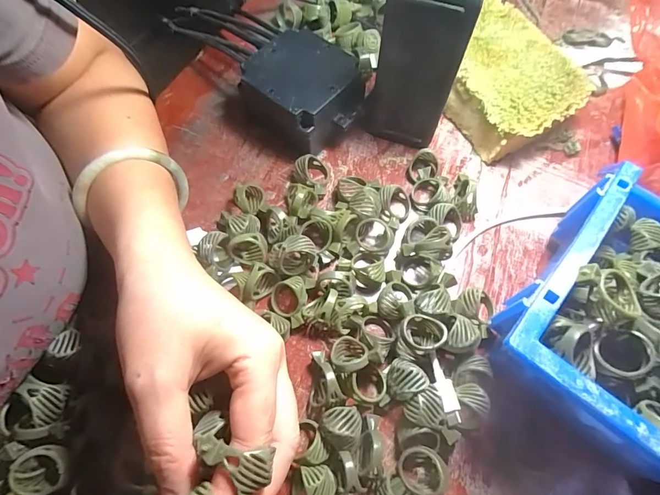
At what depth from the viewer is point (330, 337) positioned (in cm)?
26.1

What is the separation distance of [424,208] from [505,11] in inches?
7.78

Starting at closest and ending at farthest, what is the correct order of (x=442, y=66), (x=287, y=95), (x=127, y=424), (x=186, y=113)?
1. (x=127, y=424)
2. (x=442, y=66)
3. (x=287, y=95)
4. (x=186, y=113)

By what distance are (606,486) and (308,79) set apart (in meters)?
0.329

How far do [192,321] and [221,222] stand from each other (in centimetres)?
12.7

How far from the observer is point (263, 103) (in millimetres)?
320

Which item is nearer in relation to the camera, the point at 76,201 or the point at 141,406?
the point at 141,406

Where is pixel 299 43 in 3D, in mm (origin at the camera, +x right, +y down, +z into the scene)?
(-25, -167, 310)

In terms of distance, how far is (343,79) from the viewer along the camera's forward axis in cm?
29.0

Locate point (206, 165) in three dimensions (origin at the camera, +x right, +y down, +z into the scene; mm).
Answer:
(-104, -68, 318)

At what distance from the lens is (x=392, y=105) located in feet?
0.988

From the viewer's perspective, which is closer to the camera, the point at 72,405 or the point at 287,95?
the point at 72,405

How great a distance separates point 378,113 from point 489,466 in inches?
10.35

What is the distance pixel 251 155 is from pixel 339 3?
17.9cm

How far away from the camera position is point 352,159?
32.3cm

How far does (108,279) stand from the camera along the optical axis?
243mm

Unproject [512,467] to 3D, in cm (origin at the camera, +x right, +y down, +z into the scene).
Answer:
(11.1, 13.4, 23.0)

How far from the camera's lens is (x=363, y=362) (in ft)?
0.752

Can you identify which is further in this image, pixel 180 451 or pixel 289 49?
pixel 289 49

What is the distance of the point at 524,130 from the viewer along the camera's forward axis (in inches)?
11.41

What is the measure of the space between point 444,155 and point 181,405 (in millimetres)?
270

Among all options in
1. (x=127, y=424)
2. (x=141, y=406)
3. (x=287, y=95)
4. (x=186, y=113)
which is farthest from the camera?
(x=186, y=113)

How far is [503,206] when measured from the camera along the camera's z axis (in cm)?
30.5
